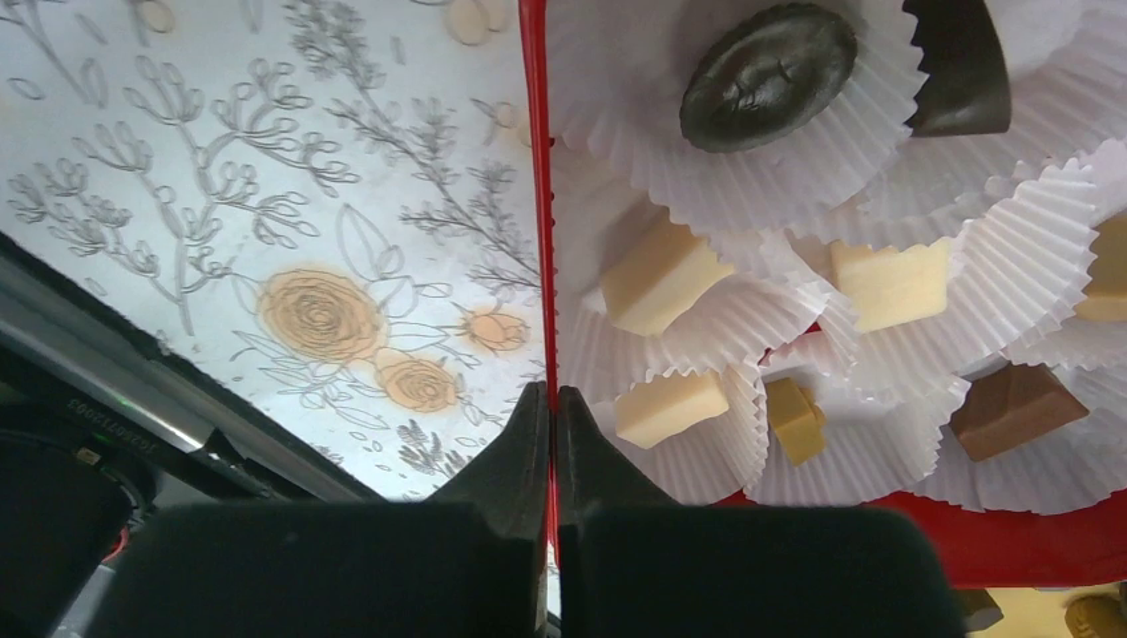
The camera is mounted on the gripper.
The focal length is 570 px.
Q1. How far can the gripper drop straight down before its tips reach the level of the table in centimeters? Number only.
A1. 3.9

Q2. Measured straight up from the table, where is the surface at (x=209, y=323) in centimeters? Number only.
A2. 0.0

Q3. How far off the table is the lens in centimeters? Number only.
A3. 14.1

